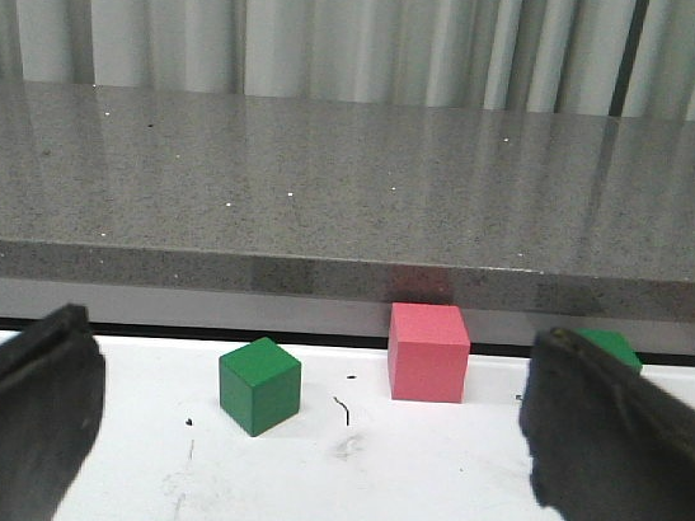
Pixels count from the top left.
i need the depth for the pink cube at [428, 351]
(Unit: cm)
Looks like 52.1 centimeters.
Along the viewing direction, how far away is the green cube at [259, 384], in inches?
The green cube at [259, 384] sits about 18.7 inches away.
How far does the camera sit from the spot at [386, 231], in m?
I'd say 0.623 meters.
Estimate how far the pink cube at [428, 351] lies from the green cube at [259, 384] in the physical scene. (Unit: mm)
It's about 142 millimeters.
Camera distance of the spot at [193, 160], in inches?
Depth: 30.5 inches.
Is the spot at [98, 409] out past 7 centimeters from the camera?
yes
